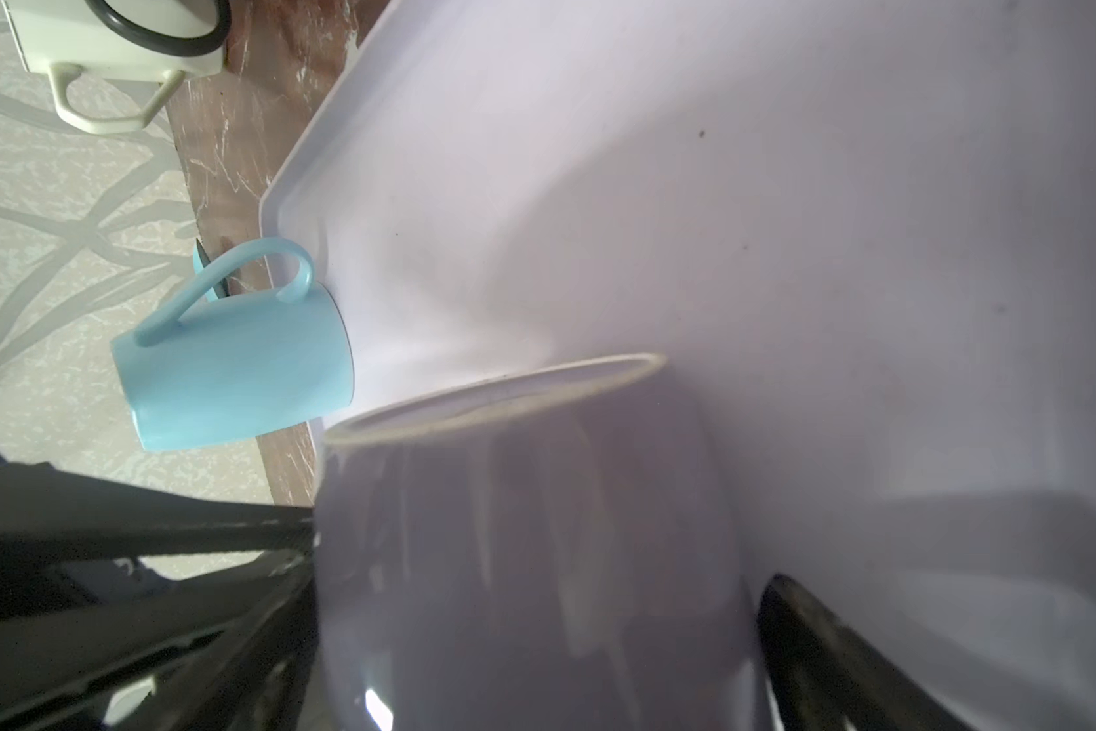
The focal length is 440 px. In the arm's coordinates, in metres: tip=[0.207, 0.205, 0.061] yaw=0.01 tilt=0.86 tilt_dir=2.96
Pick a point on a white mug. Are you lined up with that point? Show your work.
White mug: at (71, 46)
Going straight down, the gripper lands at: (651, 498)
Gap right in the image: about -0.371 m
Gap up in the image: about 0.155 m
Image right, in the arm's axes = (cos(yaw), sin(yaw)) = (cos(0.01), sin(0.01)) = (1.000, 0.010)
Image up, in the arm's axes = (-sin(yaw), cos(yaw)) = (-0.010, 1.000)
Move = gap right * image right + gap up * image up = -0.371 * (1.000, 0.010) + 0.155 * (-0.010, 1.000) = (-0.373, 0.151) m
Goal = tip + move = (0.207, 0.205) + (-0.373, 0.151) = (-0.166, 0.356) m
Length of the move = sqrt((-0.373)^2 + 0.151^2) = 0.402 m
Lined up (within 0.02 m)? 0.402 >= 0.02, so no
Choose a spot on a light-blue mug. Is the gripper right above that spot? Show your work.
Light-blue mug: at (232, 368)
Going straight down, the gripper lands at: (651, 498)
Gap right in the image: about -0.214 m
Gap up in the image: about -0.009 m (measured parallel to the ground, though from here the point appears above the landing spot)
Image right, in the arm's axes = (cos(yaw), sin(yaw)) = (cos(0.01), sin(0.01)) = (1.000, 0.010)
Image up, in the arm's axes = (-sin(yaw), cos(yaw)) = (-0.010, 1.000)
Move = gap right * image right + gap up * image up = -0.214 * (1.000, 0.010) + (-0.009) * (-0.010, 1.000) = (-0.214, -0.011) m
Goal = tip + move = (0.207, 0.205) + (-0.214, -0.011) = (-0.007, 0.194) m
Length of the move = sqrt((-0.214)^2 + (-0.011)^2) = 0.214 m
Lined up (within 0.02 m)? 0.214 >= 0.02, so no
